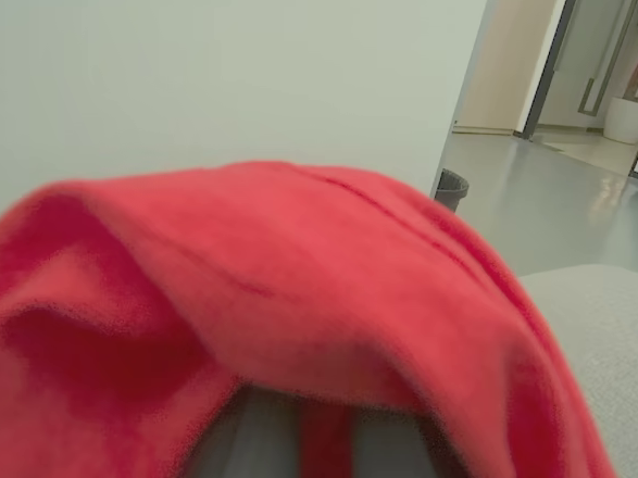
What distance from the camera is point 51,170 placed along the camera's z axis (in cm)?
64.6

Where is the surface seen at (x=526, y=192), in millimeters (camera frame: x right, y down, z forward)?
(1079, -240, 2771)

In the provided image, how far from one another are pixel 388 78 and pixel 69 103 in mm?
536

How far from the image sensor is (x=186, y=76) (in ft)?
2.308

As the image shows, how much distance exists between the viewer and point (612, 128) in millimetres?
4537

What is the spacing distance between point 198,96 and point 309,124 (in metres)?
0.207

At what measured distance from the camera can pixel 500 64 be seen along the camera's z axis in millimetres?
3731

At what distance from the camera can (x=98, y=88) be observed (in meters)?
0.642

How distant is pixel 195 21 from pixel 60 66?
18.2cm

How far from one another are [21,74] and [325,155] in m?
0.473

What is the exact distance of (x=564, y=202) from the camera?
275.7 centimetres

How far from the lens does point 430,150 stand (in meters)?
1.078

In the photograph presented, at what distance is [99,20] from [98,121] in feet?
0.413

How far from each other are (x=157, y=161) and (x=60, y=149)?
12.5 centimetres

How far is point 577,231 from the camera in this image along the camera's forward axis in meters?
2.388

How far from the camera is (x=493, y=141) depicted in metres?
3.788

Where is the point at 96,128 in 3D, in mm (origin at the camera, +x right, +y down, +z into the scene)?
(-287, -141, 663)

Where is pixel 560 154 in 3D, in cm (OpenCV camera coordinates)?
(173.4, -60.4, 380.2)
